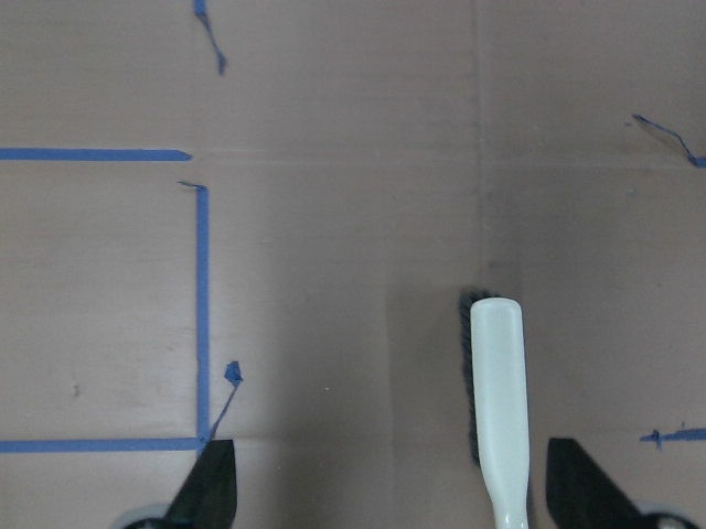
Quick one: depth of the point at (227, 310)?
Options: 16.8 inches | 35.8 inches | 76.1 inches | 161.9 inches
16.8 inches
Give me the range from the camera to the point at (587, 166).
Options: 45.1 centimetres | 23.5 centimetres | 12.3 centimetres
45.1 centimetres
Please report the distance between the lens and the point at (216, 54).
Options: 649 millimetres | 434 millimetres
434 millimetres
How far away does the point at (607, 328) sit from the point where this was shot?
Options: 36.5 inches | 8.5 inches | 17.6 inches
17.6 inches
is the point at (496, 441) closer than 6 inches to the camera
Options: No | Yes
No
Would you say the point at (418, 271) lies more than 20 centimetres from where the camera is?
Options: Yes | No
Yes
